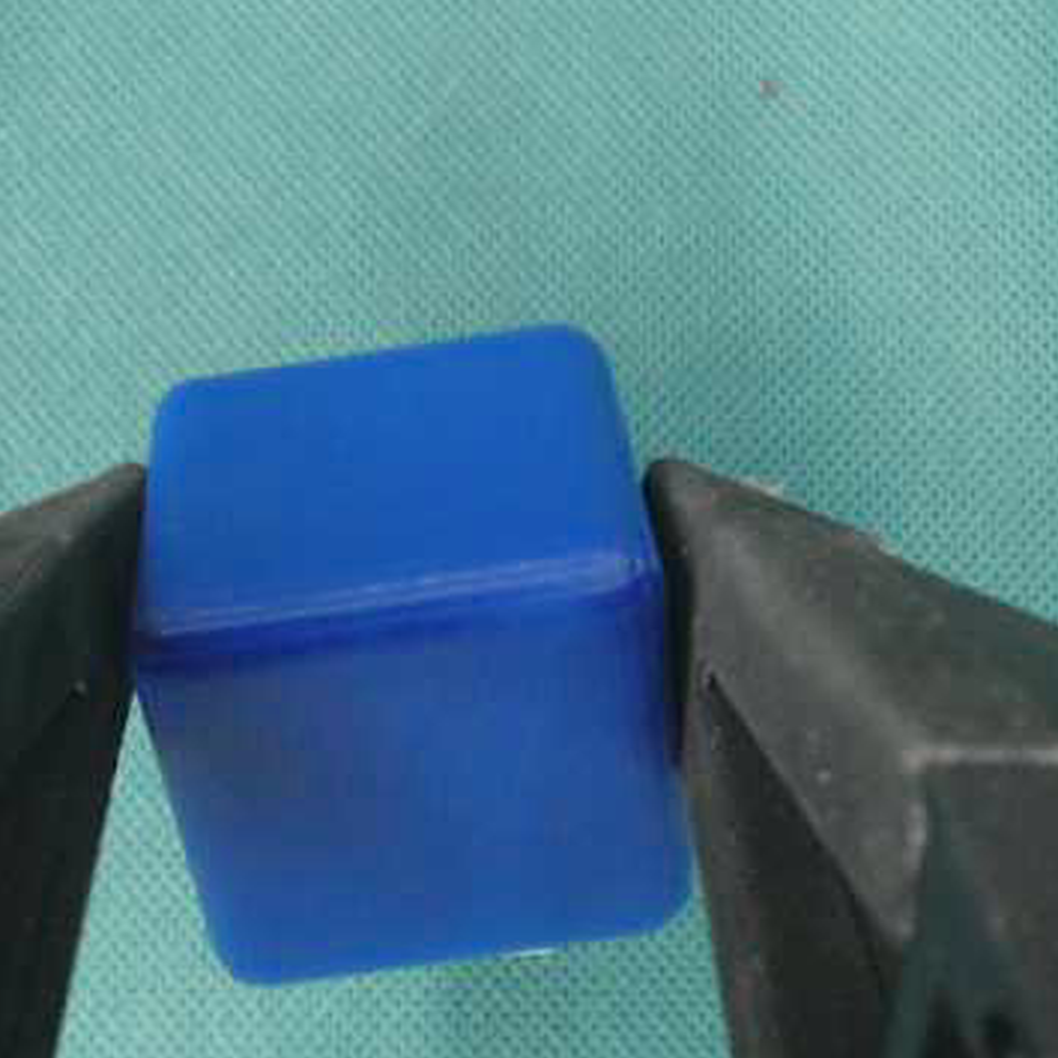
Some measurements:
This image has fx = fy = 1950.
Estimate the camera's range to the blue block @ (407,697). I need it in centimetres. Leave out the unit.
14.0

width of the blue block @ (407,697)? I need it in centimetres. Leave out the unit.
3.8

